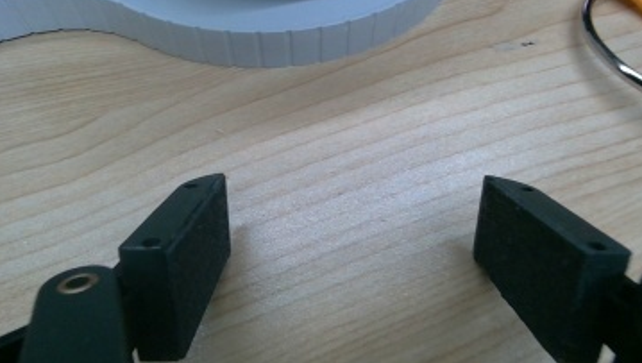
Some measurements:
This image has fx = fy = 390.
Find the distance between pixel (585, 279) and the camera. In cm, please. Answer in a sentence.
The camera is separated from pixel (585, 279) by 6.2 cm.
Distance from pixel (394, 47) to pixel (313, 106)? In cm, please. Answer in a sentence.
Pixel (313, 106) and pixel (394, 47) sit about 4.1 cm from each other.
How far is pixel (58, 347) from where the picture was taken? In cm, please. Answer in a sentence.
From where the picture was taken, pixel (58, 347) is about 4.9 cm away.
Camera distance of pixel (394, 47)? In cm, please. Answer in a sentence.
From the viewpoint of this photo, pixel (394, 47) is 14.4 cm away.
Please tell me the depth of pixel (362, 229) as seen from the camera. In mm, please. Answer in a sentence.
Pixel (362, 229) sits 109 mm from the camera.
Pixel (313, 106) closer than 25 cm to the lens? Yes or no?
yes
